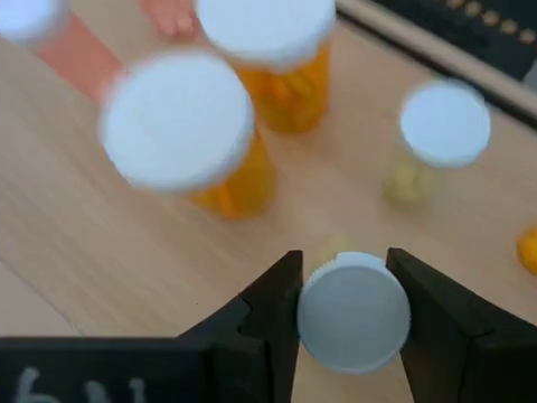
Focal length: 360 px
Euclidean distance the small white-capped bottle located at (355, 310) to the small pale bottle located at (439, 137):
5.6 centimeters
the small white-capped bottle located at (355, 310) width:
2.7 centimeters
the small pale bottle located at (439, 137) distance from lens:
10.6 centimeters
